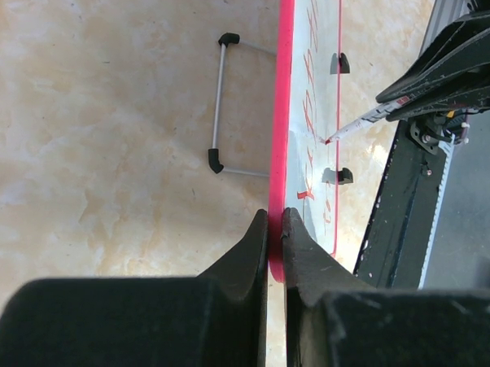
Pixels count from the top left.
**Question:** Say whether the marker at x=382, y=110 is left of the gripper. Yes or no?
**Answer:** No

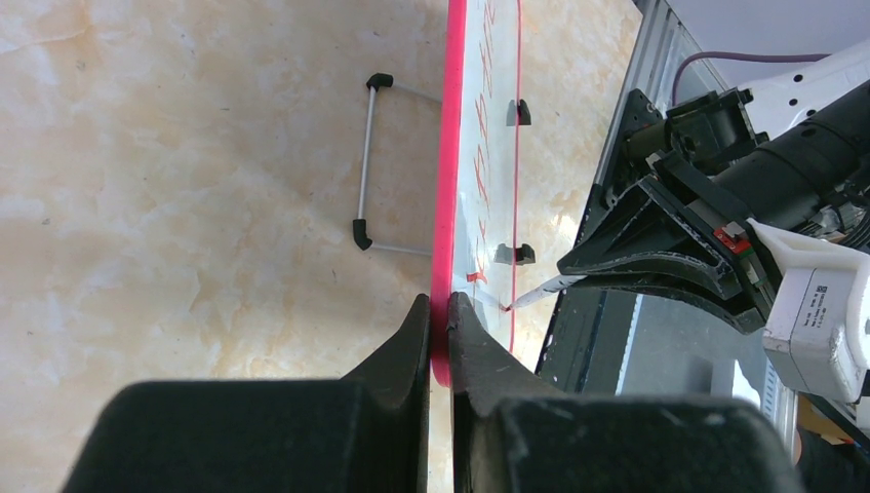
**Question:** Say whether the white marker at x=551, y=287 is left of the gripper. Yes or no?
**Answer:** No

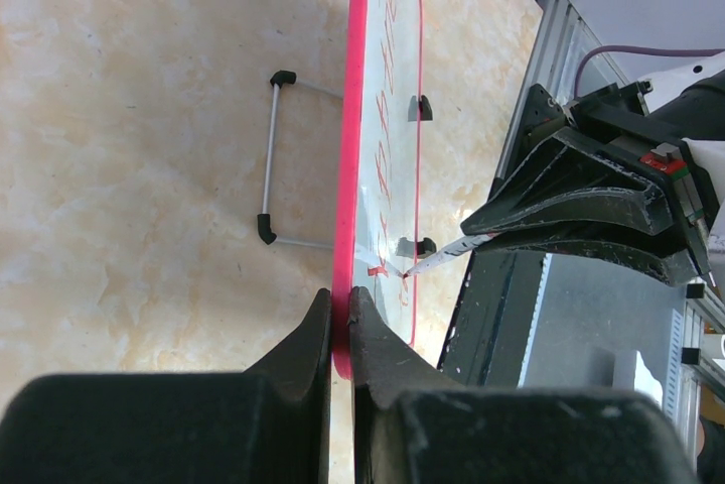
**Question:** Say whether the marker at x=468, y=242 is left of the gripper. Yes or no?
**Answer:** No

